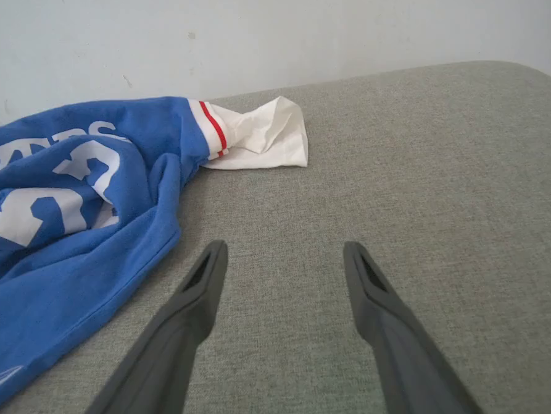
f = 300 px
Between the spot at (284, 288) and the spot at (149, 114), the one that lies farther from the camera is the spot at (149, 114).
Looking through the camera, the spot at (373, 12) is about 16.7 inches away.
Going straight from the spot at (149, 114) to the spot at (373, 12) covers 13.9 inches.
Of the pair the spot at (281, 372) and the spot at (261, 154), the one farther out is the spot at (261, 154).
Seen from the camera, the spot at (287, 252) lies at a depth of 7.4 inches.
As the crow flies, the spot at (261, 154) to the spot at (281, 372) is 6.5 inches.
Measured point to point, the spot at (284, 288) and the spot at (287, 252) are 1.0 inches apart.
